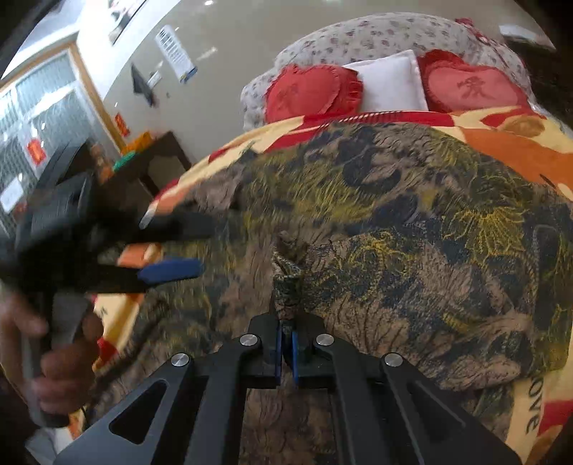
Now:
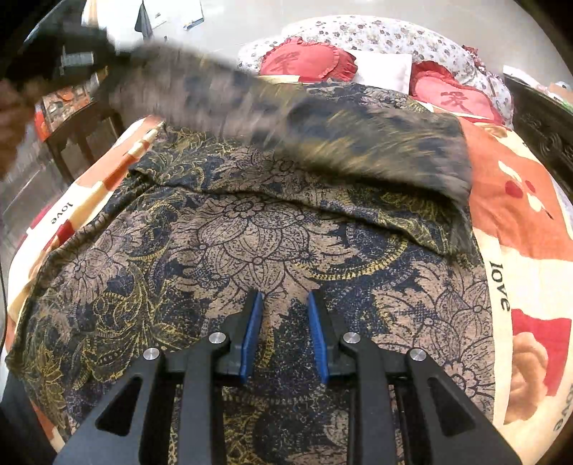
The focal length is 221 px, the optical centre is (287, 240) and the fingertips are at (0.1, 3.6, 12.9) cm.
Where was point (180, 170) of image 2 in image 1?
[190, 295]
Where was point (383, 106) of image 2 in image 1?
[402, 166]
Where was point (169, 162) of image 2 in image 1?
[180, 282]
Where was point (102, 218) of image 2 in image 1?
[131, 346]
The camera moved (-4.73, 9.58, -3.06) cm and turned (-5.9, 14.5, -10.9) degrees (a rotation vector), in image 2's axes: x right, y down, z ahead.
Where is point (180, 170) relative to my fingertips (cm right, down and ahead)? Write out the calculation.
Match in image 1: (190, 295)
Lens distortion: too large to triangulate
Depth ≈ 22.8 cm
Right of the camera ≈ -12.5 cm
Down from the camera ≈ -8.2 cm
From the fingertips = (right, down, depth) - fingertips = (-12.5, -8.2, 22.8) - (0.1, 3.6, 12.9) = (-12.6, -11.8, 9.9) cm
If I closed now, would that point be between the fingertips? no
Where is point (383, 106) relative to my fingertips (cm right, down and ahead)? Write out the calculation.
Match in image 1: (402, 166)
Lens distortion: too large to triangulate
Depth ≈ 21.4 cm
Right of the camera ≈ 11.7 cm
Down from the camera ≈ -16.3 cm
From the fingertips = (right, down, depth) - fingertips = (11.7, -16.3, 21.4) - (0.1, 3.6, 12.9) = (11.6, -19.9, 8.5) cm
If I closed now, would that point be between the fingertips? no
